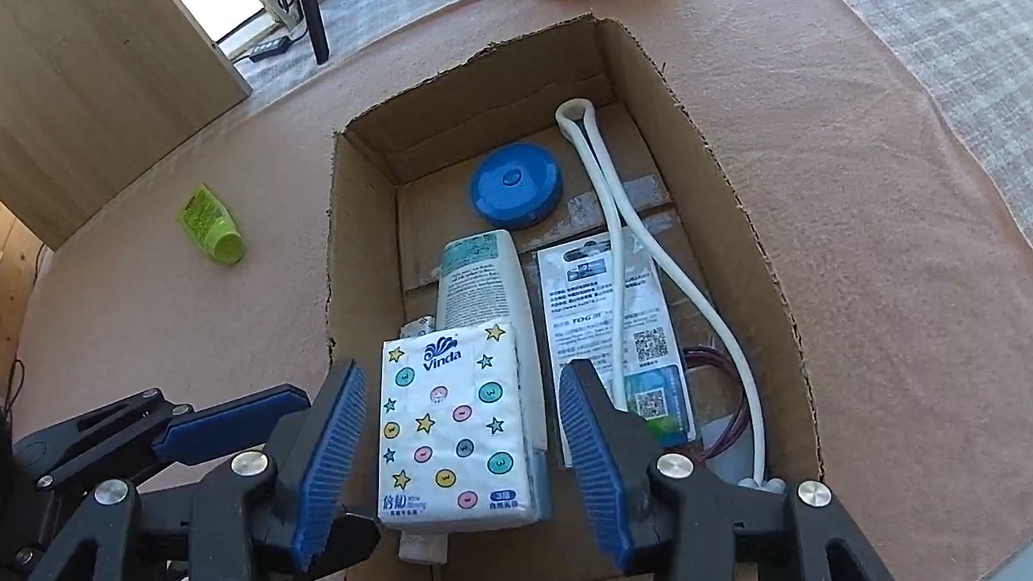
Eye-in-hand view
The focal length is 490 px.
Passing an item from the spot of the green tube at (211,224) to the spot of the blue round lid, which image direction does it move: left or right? Right.
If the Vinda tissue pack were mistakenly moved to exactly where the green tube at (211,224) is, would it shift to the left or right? Left.
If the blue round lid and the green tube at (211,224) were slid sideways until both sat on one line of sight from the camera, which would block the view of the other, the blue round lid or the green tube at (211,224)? The blue round lid.
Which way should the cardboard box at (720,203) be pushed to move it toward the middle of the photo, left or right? Left.
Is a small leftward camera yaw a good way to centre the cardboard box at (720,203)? No.
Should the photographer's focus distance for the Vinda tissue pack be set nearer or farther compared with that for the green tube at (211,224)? Nearer.
